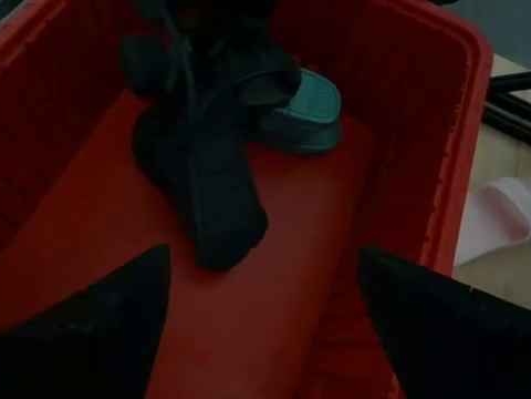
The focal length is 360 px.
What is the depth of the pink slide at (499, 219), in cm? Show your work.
Real size ≈ 9.9 cm
Endpoints: (486, 182), (509, 246)
Size in the image = √((509 − 486)² + (246 − 182)²) = 68 px
Depth = focal length × real size ÷ size in the image = 360 × 9.9 ÷ 68 = 52.4 cm
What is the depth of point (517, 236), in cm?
52.0
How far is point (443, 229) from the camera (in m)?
0.309
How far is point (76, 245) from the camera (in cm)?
44.8
